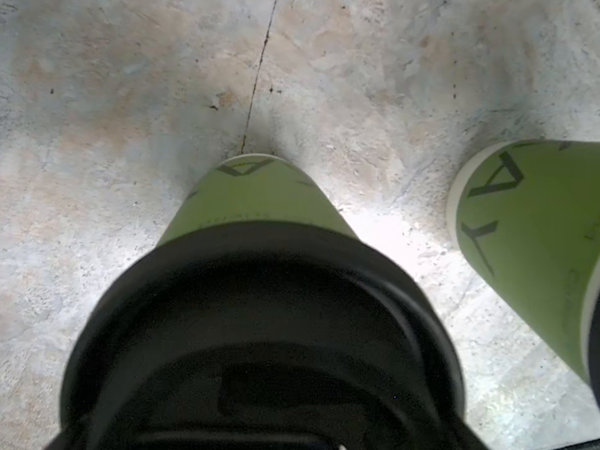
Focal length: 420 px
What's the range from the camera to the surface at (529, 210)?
Seen from the camera, the surface at (529, 210) lies at a depth of 156 mm.
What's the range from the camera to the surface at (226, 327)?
Seen from the camera, the surface at (226, 327) lies at a depth of 74 mm.
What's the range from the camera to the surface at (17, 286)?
Seen from the camera, the surface at (17, 286) lies at a depth of 191 mm.
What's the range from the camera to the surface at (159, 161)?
Seen from the camera, the surface at (159, 161) lies at a depth of 185 mm.
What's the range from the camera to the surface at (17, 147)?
Seen from the camera, the surface at (17, 147) lies at a depth of 172 mm.
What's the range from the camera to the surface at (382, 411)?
Seen from the camera, the surface at (382, 411) lies at a depth of 81 mm.
